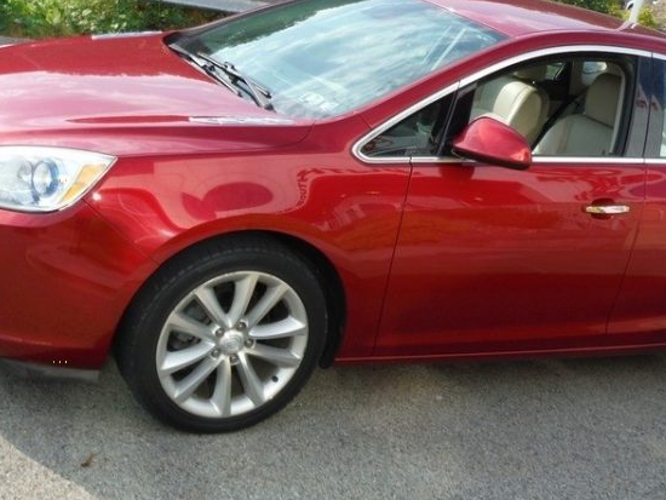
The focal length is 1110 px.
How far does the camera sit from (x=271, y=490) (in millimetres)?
3831

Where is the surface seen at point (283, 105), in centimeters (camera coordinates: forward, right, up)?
(427, -19, 56)

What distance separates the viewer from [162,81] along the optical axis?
440 centimetres

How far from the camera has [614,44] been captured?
4.74 m

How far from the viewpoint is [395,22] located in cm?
482

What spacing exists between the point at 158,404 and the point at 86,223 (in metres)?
0.71

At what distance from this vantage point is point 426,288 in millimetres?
4251

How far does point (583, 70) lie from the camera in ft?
15.9

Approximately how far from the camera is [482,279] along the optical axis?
4350mm

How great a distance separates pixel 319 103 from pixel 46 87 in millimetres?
1016

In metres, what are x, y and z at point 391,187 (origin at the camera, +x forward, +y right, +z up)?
(4.06, 0.22, 0.23)

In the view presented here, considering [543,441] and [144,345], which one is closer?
[144,345]

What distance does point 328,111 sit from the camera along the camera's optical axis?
13.8ft

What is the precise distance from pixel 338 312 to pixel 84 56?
1.55 metres

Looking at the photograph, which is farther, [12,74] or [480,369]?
[480,369]

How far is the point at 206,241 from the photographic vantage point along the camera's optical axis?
3.78 metres

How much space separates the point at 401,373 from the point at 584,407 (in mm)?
849

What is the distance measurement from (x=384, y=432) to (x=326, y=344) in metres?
0.44

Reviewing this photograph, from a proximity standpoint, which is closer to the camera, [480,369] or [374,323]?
[374,323]

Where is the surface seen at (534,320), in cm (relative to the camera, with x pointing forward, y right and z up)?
(460, 84, -29)

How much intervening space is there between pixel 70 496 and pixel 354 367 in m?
1.54
